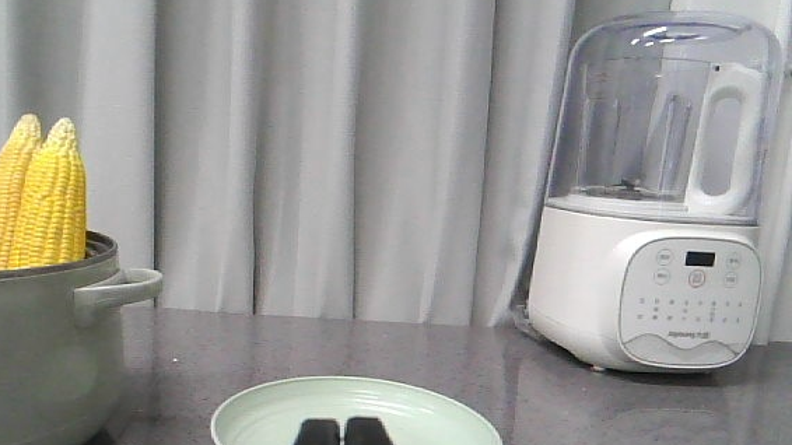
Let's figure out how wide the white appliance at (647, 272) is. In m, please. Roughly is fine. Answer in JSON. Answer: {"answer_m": 0.23}
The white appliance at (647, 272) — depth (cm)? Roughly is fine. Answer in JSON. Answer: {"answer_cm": 68}
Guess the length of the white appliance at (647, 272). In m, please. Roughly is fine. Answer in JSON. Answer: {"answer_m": 0.36}
